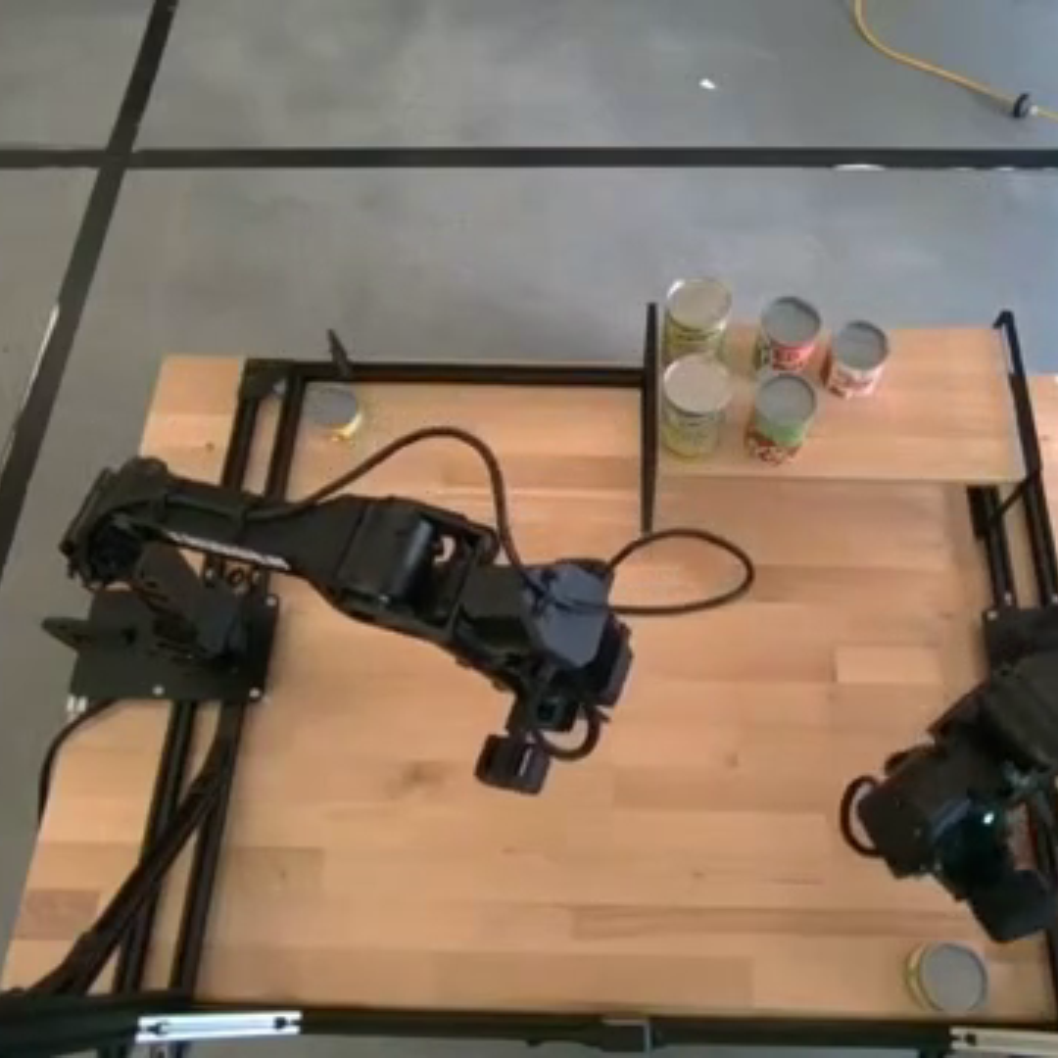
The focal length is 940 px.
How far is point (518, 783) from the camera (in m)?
0.641
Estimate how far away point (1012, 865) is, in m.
0.750
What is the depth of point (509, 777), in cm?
64.2
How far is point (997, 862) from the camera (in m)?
0.747
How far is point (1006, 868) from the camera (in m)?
0.752
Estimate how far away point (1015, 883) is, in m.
0.723
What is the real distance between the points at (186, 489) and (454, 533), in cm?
17.9
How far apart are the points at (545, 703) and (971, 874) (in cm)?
37.6
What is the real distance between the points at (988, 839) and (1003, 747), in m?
0.129
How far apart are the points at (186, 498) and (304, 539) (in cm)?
9.5
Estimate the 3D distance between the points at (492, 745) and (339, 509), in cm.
20.4
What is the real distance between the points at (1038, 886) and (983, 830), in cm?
5.5
